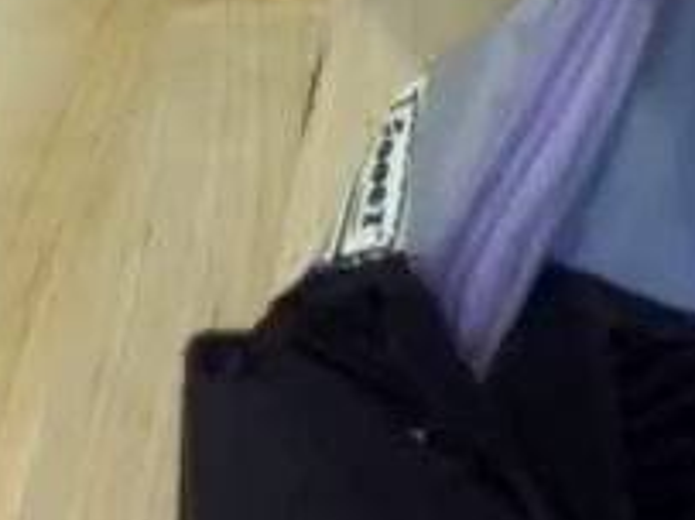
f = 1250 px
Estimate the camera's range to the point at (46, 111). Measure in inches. 13.3 inches
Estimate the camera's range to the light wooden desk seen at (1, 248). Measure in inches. 12.3 inches
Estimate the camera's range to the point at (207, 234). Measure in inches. 12.1 inches
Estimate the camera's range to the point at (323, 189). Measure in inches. 12.3 inches
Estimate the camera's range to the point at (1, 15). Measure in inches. 14.2 inches
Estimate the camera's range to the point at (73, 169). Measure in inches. 12.8 inches
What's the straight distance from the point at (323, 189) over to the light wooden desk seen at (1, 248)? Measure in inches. 3.3 inches
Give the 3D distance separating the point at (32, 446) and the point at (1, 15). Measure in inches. 5.7 inches
